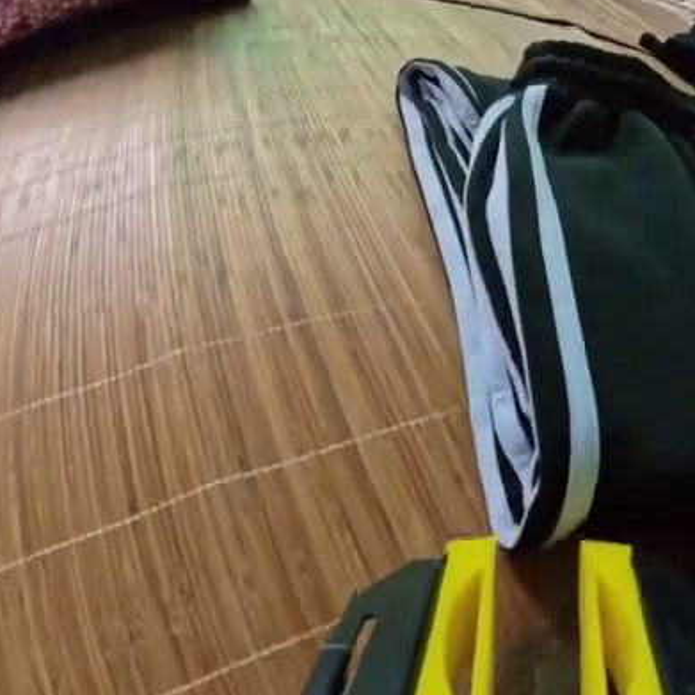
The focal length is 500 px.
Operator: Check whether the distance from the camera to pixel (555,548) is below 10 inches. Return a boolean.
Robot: true
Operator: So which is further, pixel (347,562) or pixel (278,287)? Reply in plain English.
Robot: Looks like pixel (278,287).
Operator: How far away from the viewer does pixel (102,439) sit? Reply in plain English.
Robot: Estimated at 8.7 inches.
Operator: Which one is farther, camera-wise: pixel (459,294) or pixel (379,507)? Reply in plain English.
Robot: The more distant is pixel (459,294).
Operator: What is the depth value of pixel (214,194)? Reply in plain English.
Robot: Somewhere near 13.3 inches.
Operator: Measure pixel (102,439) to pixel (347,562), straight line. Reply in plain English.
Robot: It comes to 4.9 inches.
